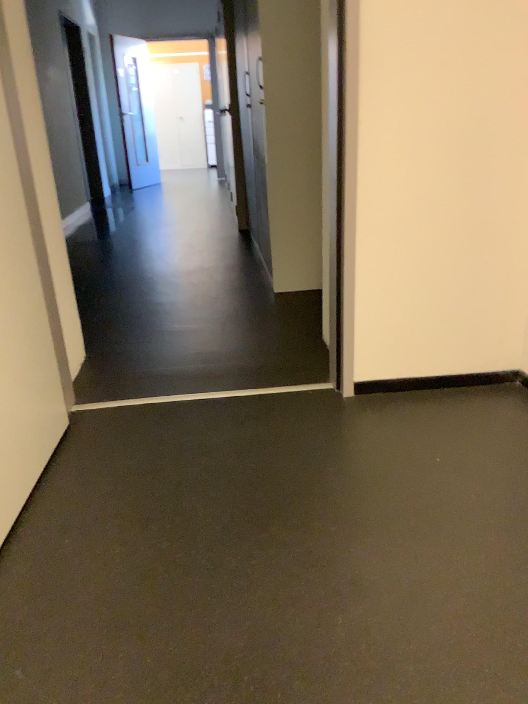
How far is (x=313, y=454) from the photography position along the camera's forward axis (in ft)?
5.32

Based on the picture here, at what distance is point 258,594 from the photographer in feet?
3.79

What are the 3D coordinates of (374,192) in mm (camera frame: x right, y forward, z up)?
(330, 1730, 450)

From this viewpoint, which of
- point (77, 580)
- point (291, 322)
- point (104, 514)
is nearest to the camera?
point (77, 580)

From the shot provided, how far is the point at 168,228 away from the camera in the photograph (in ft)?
16.3

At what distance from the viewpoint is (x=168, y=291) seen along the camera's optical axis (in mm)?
3246

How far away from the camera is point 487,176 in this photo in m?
1.74

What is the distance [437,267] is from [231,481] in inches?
36.3

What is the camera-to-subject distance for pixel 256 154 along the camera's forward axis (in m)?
2.97

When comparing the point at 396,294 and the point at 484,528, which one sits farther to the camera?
the point at 396,294

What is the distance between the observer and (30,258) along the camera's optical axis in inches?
62.0

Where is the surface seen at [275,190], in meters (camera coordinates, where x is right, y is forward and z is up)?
(0.06, 2.97, 0.79)

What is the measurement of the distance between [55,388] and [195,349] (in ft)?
2.38

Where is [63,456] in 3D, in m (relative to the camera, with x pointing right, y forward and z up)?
(-0.57, 1.67, -0.32)

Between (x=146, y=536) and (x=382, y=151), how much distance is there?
122cm

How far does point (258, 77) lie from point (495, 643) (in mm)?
2564

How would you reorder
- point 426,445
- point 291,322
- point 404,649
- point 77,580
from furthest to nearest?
point 291,322 > point 426,445 > point 77,580 > point 404,649

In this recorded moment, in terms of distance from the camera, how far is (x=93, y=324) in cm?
278

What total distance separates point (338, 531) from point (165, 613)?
0.42 m

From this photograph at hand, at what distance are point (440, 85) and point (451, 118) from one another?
3.8 inches

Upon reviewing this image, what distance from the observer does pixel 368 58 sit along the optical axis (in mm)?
1593

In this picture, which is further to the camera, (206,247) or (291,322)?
(206,247)

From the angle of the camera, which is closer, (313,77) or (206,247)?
(313,77)
